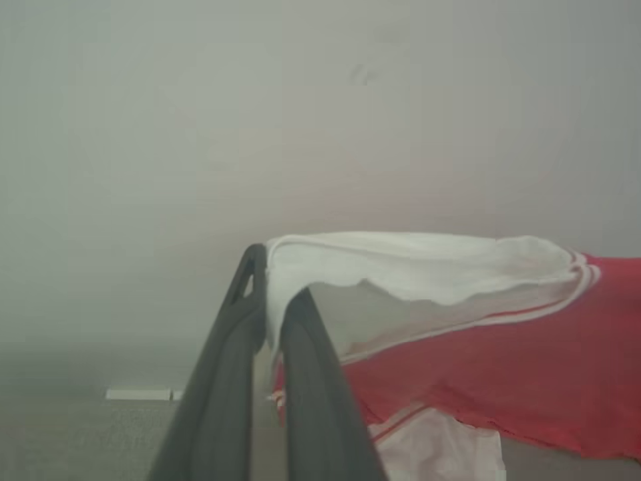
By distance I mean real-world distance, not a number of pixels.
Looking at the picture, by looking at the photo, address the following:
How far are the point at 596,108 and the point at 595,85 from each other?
21mm

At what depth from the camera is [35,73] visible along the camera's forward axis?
0.241 meters

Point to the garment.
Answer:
(556, 353)

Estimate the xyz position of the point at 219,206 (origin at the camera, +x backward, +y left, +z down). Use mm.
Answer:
(-317, 101, -35)

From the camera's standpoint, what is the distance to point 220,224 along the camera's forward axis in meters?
0.328

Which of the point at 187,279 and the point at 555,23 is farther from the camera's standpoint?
the point at 187,279

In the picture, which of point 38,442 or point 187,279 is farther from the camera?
point 187,279

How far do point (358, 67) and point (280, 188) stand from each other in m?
0.123

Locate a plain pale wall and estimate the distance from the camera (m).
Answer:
[121, 166], 0.289 m

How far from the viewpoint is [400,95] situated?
27.7 cm

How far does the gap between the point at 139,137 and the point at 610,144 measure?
0.442 meters

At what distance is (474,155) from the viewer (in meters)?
0.308

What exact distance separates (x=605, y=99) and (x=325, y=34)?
261 millimetres

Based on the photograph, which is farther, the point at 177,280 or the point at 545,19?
the point at 177,280

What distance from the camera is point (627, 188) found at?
0.343 meters

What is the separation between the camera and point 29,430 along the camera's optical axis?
0.707 feet

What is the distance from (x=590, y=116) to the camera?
31.2 centimetres

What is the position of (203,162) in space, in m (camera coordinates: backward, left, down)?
(-0.293, 0.108, -0.073)

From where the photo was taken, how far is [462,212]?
1.112 feet
